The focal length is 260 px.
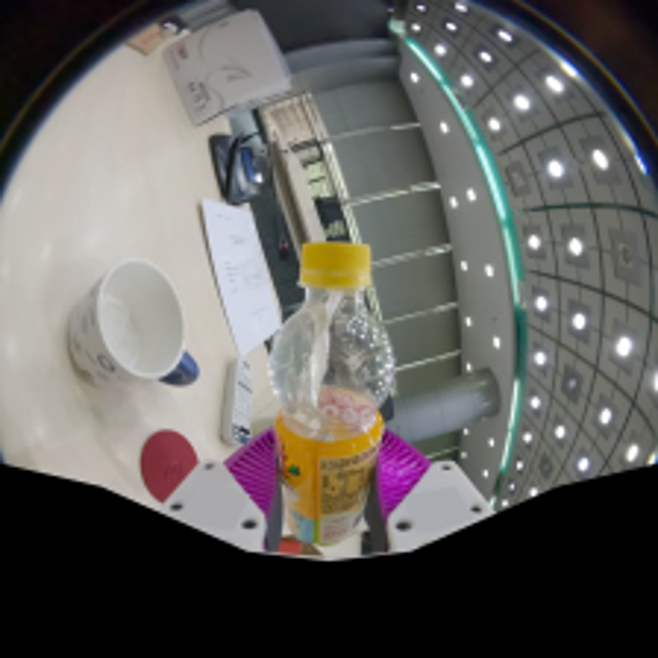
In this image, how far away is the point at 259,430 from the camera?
39.4 cm

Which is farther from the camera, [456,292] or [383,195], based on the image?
[456,292]

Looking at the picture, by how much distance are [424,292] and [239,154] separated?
5408 millimetres

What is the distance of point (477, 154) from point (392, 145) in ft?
6.930

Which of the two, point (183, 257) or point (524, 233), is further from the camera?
point (524, 233)

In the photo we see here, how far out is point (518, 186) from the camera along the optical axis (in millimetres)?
1932

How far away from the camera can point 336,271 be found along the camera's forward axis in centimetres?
9.2

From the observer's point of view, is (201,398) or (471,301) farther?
(471,301)

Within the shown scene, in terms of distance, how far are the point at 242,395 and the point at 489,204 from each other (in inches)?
152.74

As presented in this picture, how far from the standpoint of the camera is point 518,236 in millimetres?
2366

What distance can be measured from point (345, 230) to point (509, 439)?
5004 millimetres

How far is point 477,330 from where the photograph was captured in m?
4.559

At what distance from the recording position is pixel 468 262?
13.856 feet

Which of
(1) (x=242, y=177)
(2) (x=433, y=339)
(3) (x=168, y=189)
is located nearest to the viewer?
(3) (x=168, y=189)

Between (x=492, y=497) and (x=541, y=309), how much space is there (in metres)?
4.878

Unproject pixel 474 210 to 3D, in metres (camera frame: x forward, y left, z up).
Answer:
(3.298, -2.314, 1.887)

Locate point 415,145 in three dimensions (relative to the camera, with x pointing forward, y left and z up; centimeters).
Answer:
(393.1, -172.1, 364.9)

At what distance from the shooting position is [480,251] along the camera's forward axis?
11.814 feet

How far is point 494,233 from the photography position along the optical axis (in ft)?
9.639

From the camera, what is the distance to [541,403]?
2.453 metres

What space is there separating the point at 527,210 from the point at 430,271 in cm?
318.6

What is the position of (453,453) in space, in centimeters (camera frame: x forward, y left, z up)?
(701.2, -410.8, -414.7)

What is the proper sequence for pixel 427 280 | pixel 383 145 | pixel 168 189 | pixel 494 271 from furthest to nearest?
1. pixel 427 280
2. pixel 383 145
3. pixel 494 271
4. pixel 168 189
